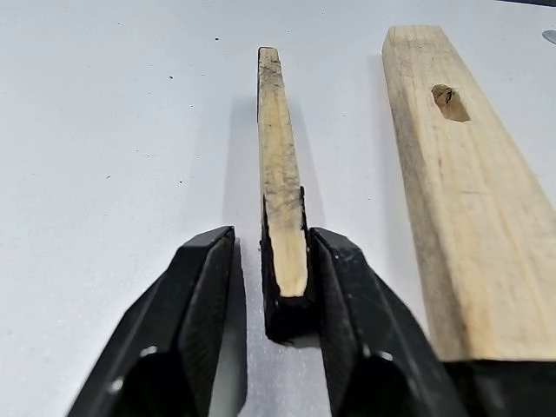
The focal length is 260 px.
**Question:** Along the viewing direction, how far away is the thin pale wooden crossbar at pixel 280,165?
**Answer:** That's 3.7 inches.

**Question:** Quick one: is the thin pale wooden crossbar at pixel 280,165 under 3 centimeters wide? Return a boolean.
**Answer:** true

